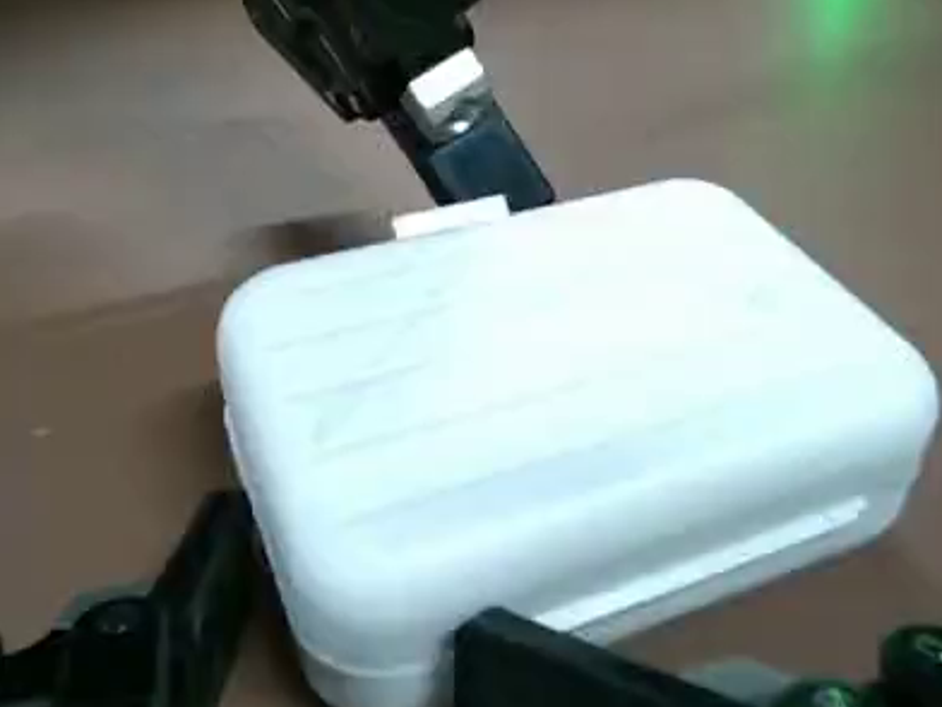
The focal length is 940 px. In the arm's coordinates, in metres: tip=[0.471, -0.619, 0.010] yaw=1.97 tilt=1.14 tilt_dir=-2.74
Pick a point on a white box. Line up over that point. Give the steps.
White box: at (594, 417)
Where the gripper would land: (370, 541)
Offset right in the picture ≈ 0.034 m
Offset up in the picture ≈ -0.005 m (measured parallel to the ground, though from here the point appears above the landing spot)
Picture right, in the arm's axes = (cos(yaw), sin(yaw)) = (cos(1.97), sin(1.97)) = (-0.389, 0.921)
Picture up, in the arm's axes = (-sin(yaw), cos(yaw)) = (-0.921, -0.389)
Move = offset right · picture right + offset up · picture up = 0.034 · (-0.389, 0.921) + (-0.005) · (-0.921, -0.389) = (-0.009, 0.033) m
New position = tip + move = (0.471, -0.619) + (-0.009, 0.033) = (0.462, -0.586) m
Length of the move = √((-0.009)² + 0.033²) = 0.034 m
Lined up before moving (within 0.02 m)? 0.034 ≥ 0.02, so no
